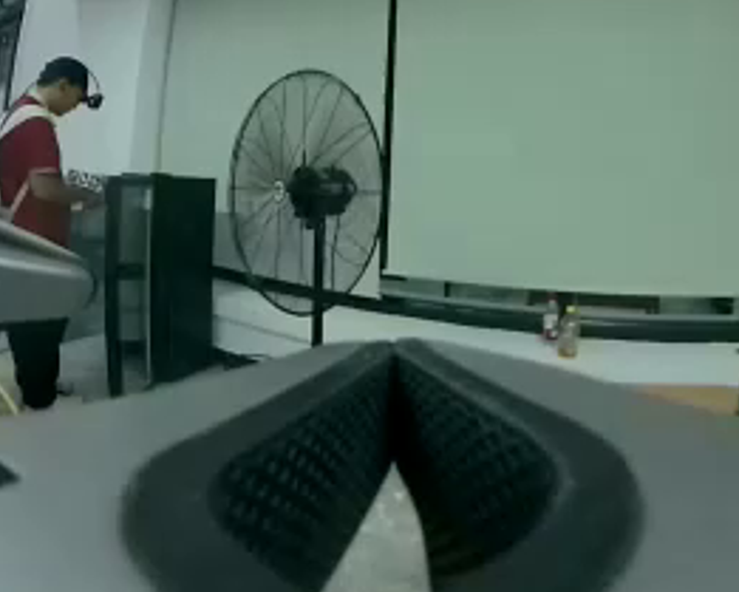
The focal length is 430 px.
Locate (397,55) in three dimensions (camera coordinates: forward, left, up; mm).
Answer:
(1806, -132, 1125)

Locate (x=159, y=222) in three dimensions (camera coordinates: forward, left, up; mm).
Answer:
(1929, 991, 296)

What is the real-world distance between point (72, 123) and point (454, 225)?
3.102 metres

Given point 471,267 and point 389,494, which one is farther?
point 471,267

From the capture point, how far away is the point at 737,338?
1.620 metres

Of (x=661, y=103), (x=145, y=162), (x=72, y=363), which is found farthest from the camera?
(x=145, y=162)

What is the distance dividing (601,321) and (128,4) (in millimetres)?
3593

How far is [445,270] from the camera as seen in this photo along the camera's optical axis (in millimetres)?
1979

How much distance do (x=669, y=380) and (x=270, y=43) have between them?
2507 millimetres

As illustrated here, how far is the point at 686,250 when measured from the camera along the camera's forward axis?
4.998 feet

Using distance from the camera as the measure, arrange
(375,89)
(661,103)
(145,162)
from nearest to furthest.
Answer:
1. (661,103)
2. (375,89)
3. (145,162)

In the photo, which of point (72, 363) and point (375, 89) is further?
point (72, 363)

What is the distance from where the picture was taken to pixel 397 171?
6.417ft

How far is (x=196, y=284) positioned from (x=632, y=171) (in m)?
2.141

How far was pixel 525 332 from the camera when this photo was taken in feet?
6.537

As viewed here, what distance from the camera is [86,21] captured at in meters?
2.646

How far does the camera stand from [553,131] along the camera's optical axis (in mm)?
1614

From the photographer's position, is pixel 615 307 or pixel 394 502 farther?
pixel 615 307

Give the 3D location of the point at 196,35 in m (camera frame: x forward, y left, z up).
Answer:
(2.355, 1.191, 1.626)

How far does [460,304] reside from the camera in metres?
2.251

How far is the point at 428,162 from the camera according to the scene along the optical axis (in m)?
1.882

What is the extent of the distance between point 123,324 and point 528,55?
2239 millimetres

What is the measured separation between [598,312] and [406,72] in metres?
1.498
